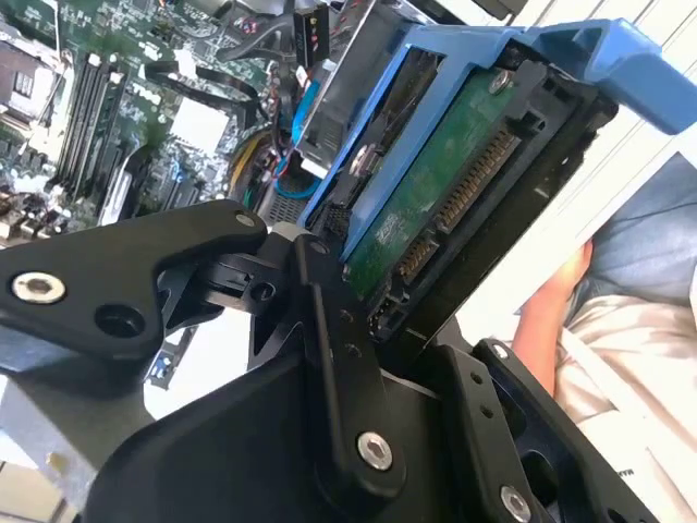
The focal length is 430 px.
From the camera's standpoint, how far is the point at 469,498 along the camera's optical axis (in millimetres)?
69

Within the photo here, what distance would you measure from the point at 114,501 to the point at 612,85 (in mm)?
97

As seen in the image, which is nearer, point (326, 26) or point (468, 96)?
point (468, 96)

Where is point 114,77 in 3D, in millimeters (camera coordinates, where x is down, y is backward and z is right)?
(-163, -380, -208)

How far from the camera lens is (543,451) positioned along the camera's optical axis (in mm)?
97

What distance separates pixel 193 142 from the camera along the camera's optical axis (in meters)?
0.422

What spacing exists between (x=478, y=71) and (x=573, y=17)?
386 mm

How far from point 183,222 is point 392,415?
6.0cm

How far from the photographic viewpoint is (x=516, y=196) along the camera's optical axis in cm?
9.0

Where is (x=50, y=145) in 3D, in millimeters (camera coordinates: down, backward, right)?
(-115, -426, -297)

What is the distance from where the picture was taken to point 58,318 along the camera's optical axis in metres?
0.060

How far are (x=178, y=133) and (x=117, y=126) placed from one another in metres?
0.061

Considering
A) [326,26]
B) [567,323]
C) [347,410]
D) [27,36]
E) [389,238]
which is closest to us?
[347,410]

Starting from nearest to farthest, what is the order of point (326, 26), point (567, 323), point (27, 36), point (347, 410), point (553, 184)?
point (347, 410) < point (553, 184) < point (326, 26) < point (27, 36) < point (567, 323)

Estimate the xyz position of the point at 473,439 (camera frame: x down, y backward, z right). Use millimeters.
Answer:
(32, -77, 22)

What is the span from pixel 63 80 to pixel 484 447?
0.475 m

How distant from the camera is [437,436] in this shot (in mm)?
83

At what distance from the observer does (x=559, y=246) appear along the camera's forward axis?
52.3 cm

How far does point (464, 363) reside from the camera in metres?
0.098

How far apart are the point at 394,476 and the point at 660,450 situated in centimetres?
76.1

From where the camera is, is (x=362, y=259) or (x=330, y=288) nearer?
(x=330, y=288)

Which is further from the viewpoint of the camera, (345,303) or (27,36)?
(27,36)

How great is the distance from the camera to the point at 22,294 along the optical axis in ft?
0.199
